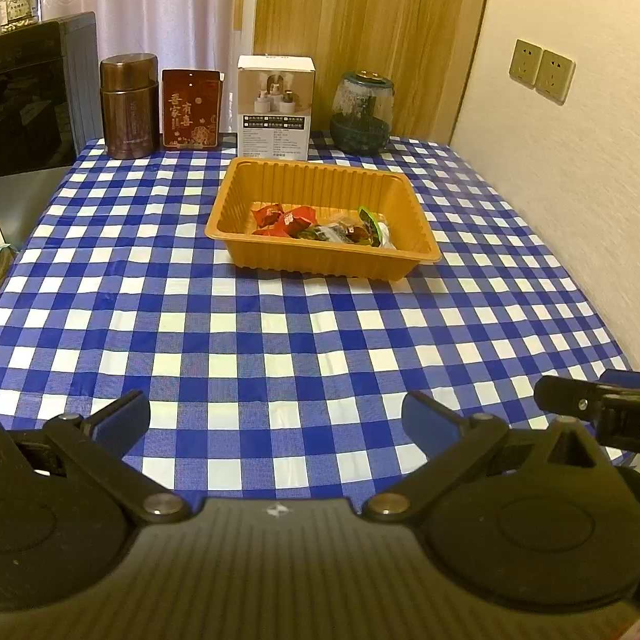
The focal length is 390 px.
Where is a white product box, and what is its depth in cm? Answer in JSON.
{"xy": [275, 110], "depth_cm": 62.6}
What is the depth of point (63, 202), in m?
0.548
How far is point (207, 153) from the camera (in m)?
0.697
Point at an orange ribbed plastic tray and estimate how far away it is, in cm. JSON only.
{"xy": [318, 180], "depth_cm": 56.6}
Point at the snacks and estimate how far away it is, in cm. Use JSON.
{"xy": [318, 226], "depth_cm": 51.8}
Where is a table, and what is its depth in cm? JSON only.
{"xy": [235, 334], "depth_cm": 40.1}
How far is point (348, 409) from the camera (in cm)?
34.7
